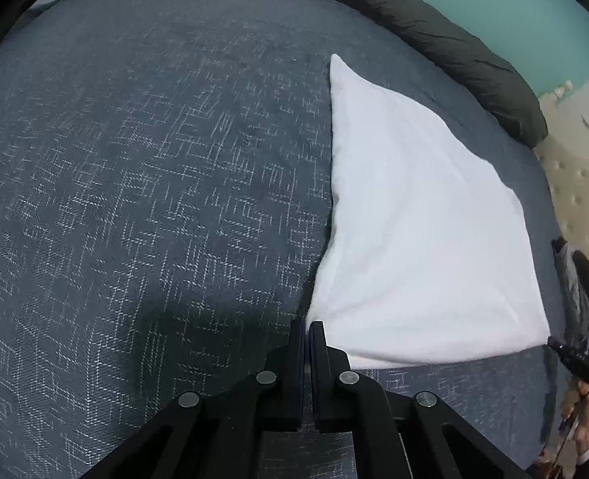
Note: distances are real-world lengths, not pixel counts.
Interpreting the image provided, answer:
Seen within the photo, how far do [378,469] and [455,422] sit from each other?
1.18 inches

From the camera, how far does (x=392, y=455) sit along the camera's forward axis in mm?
37

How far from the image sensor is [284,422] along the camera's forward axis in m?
0.057

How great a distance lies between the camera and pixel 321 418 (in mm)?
58

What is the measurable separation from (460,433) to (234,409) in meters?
0.064

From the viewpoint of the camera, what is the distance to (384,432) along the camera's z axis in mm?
46

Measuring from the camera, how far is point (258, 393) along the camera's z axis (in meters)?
0.064

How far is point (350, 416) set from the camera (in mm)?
59

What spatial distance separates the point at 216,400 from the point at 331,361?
4.5 cm

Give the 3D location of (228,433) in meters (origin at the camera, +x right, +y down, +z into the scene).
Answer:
(-0.017, 0.048, 0.047)

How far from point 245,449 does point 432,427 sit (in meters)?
0.050

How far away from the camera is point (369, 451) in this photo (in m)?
0.039

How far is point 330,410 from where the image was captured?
0.061 meters

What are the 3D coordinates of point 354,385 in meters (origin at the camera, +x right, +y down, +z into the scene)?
(0.019, 0.046, 0.068)

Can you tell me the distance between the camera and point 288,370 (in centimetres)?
7.7

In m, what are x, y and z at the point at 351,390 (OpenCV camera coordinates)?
(0.017, 0.046, 0.066)
